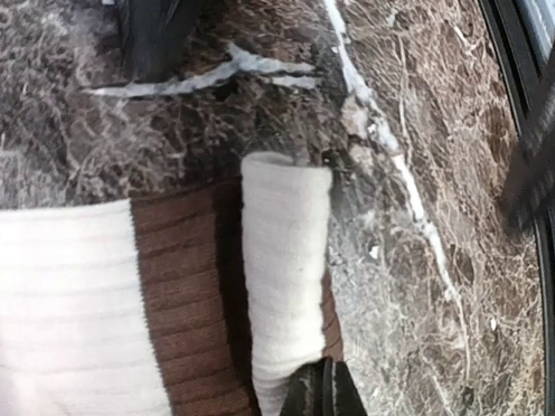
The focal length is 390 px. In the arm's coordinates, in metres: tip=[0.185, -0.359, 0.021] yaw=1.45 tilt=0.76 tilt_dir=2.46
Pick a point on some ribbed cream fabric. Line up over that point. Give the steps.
Ribbed cream fabric: pixel (287, 204)
Where the gripper would land: (304, 366)
Gap right in the picture: about -0.015 m
Gap up in the picture: about 0.044 m
Picture right, in the arm's axes = (cos(yaw), sin(yaw)) = (cos(1.45), sin(1.45)) = (0.121, 0.993)
Picture up, in the arm's axes = (-sin(yaw), cos(yaw)) = (-0.993, 0.121)
Move = gap right * picture right + gap up * picture up = -0.015 * (0.121, 0.993) + 0.044 * (-0.993, 0.121) = (-0.046, -0.010) m
New position = tip + move = (0.185, -0.359) + (-0.046, -0.010) = (0.139, -0.369) m
Distance to move = sqrt((-0.046)^2 + (-0.010)^2) = 0.047 m
Lined up to begin with (within 0.02 m)? 0.047 >= 0.02, so no
